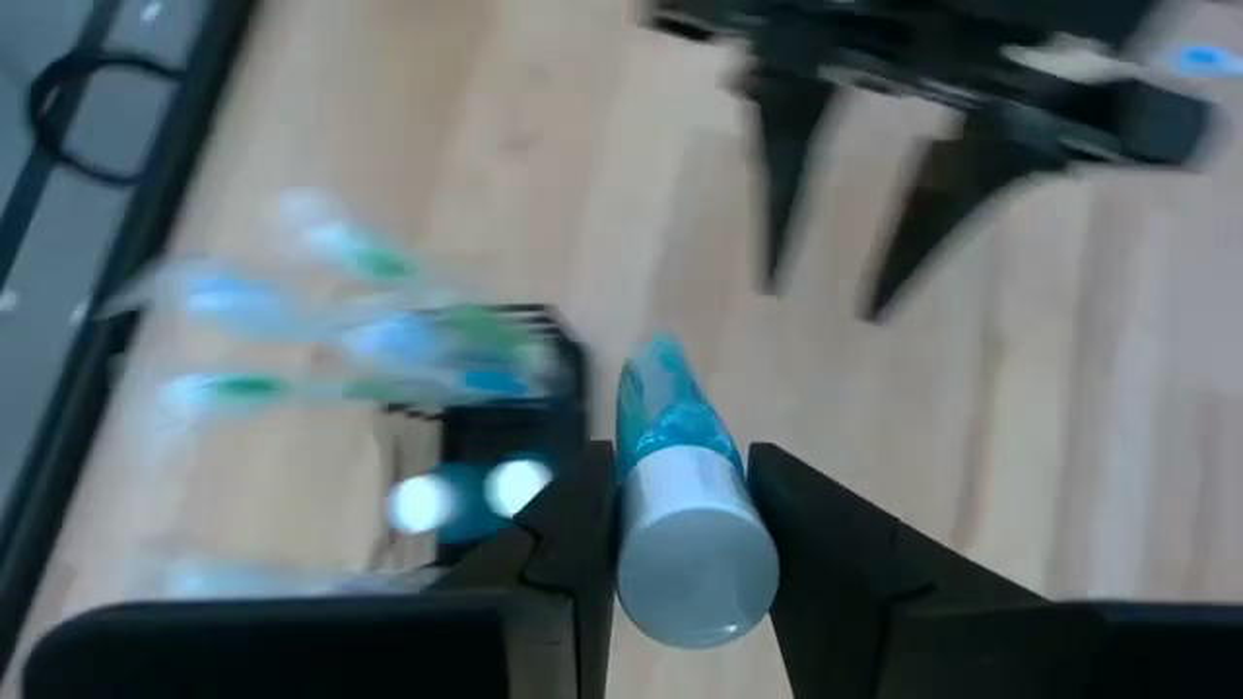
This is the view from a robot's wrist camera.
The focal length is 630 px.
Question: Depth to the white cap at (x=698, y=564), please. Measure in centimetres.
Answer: That's 8.1 centimetres.

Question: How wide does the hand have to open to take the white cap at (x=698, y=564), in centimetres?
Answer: Just about 2.0 centimetres.

